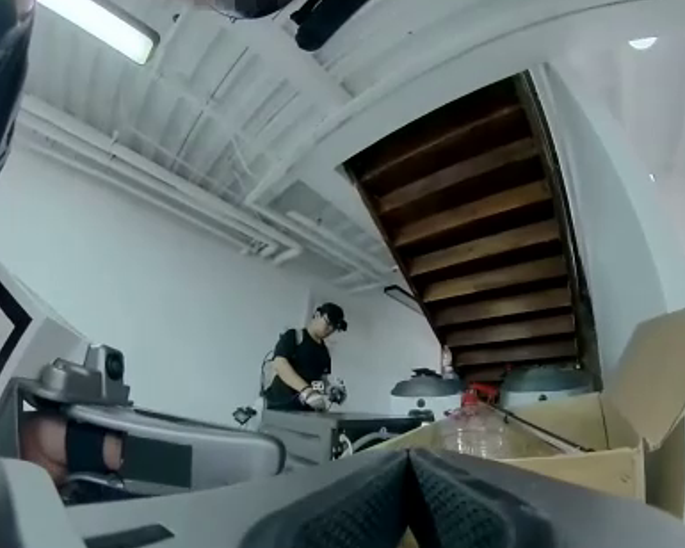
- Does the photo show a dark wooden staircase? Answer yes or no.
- Yes
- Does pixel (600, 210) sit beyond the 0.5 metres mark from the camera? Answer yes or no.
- Yes
